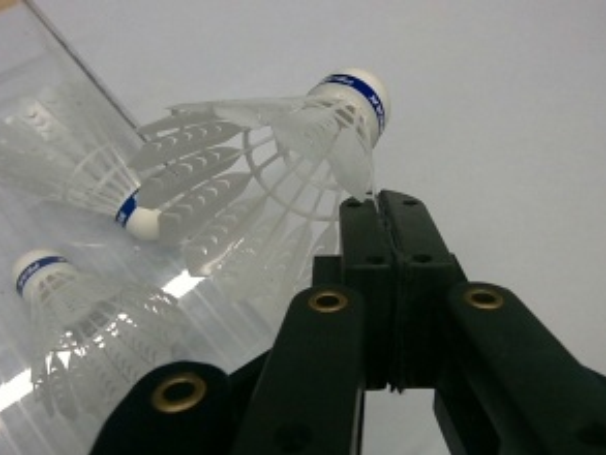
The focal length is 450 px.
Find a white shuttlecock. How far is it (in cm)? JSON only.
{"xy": [108, 325], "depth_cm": 21.7}
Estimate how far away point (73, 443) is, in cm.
20.3
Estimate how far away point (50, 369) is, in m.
0.214
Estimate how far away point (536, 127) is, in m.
0.313
